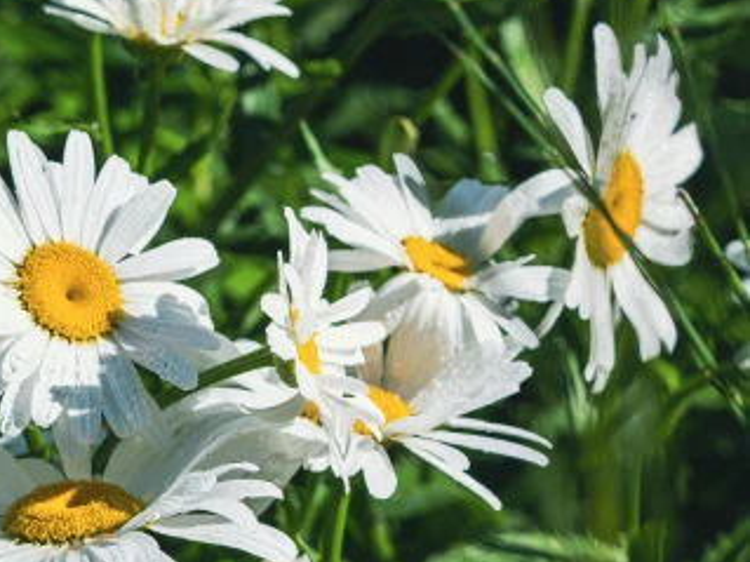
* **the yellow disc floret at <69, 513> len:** 0.8 in
